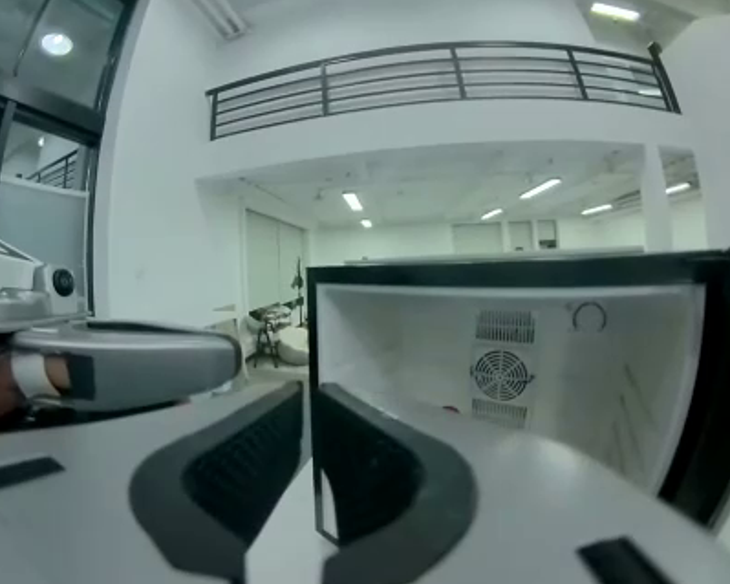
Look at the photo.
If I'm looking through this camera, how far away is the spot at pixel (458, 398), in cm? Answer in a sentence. The spot at pixel (458, 398) sits 47.6 cm from the camera.
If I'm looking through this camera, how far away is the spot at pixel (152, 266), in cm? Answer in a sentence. The spot at pixel (152, 266) sits 225.0 cm from the camera.
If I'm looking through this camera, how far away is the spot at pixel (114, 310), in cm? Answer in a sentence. The spot at pixel (114, 310) sits 181.4 cm from the camera.
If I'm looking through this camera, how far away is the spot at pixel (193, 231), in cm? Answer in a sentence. The spot at pixel (193, 231) sits 283.9 cm from the camera.
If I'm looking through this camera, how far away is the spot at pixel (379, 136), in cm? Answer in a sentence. The spot at pixel (379, 136) sits 252.0 cm from the camera.
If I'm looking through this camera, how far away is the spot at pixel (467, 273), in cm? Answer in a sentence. The spot at pixel (467, 273) sits 24.0 cm from the camera.
